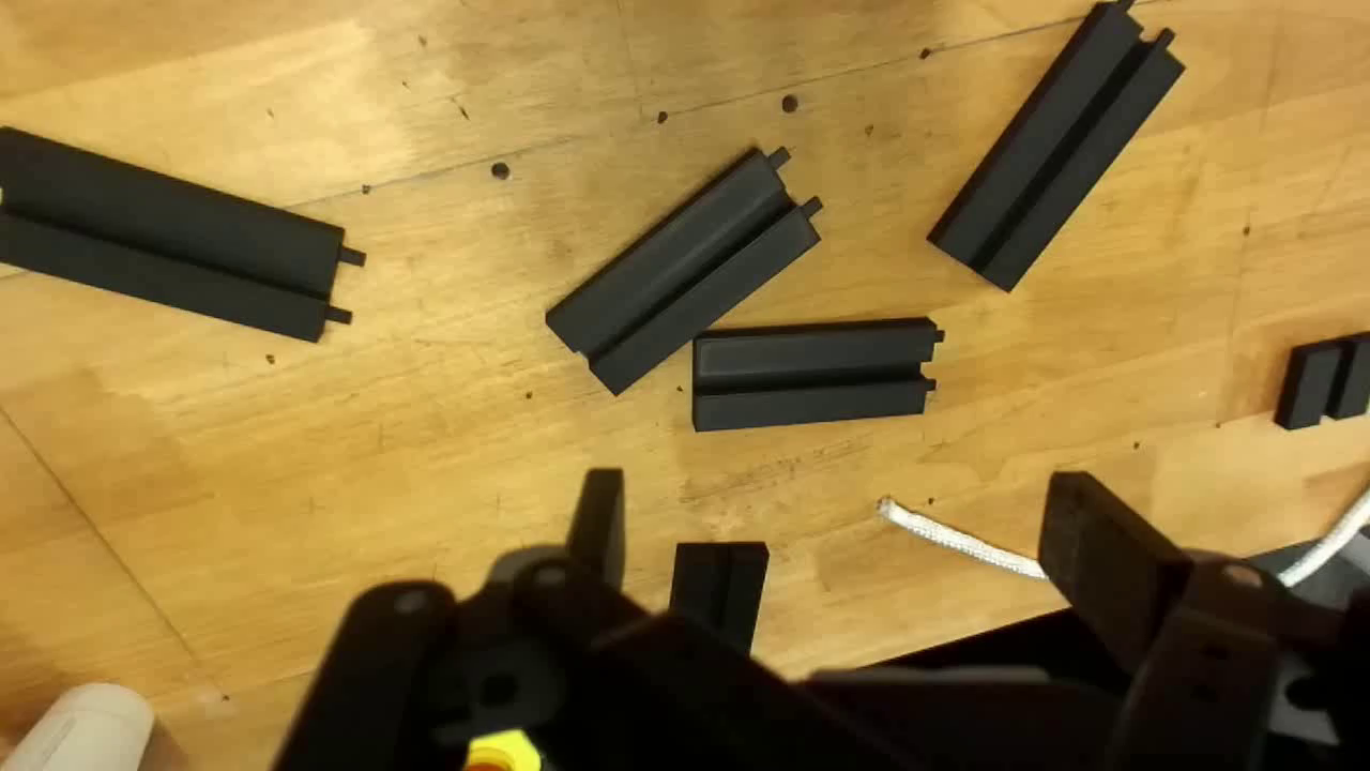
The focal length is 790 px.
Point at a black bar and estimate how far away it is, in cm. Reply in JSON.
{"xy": [78, 191], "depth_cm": 37.5}
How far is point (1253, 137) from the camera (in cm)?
47.6
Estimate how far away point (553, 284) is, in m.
0.45
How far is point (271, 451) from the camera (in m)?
0.47
